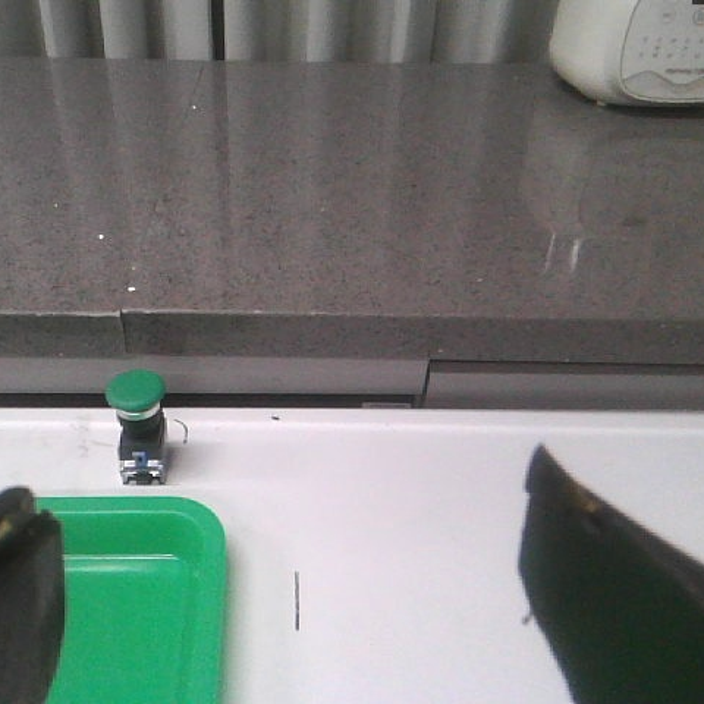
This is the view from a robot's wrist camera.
Input: Can you tell me which way the gripper should slide sideways to line up with the green tray near [159, 588]?
Output: left
Input: The green tray near [159, 588] remains still. In the picture, must the green button near [137, 427] travel down or up to get to it?
Output: down
Input: Is the hand placed to the right of the green button near [137, 427]? (Y/N)
Output: Y
